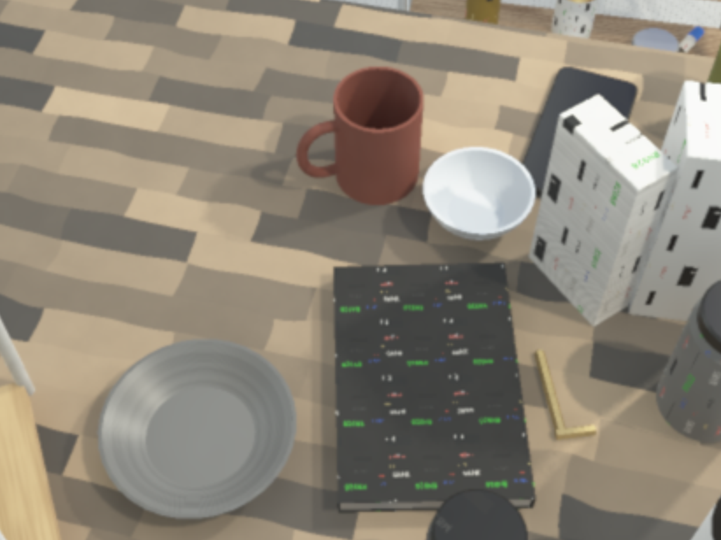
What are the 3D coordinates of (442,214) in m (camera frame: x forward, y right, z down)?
(0.941, 0.070, -0.047)

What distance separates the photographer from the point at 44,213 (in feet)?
3.123

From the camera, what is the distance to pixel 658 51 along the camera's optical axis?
41.94 inches

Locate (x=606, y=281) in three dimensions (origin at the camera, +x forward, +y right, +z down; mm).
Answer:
(836, 185, 9)

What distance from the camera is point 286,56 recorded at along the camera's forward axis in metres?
1.062

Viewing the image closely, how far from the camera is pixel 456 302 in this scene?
0.879 m

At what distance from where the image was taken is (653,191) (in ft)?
2.493

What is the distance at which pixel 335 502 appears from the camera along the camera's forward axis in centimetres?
80.0

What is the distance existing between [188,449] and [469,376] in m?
0.219

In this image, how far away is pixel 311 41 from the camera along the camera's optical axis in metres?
1.074

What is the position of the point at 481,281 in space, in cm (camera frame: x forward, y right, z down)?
(89.0, 9.8, 0.9)

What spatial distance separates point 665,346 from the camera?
34.51 inches

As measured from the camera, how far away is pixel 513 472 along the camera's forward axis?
79.5 centimetres
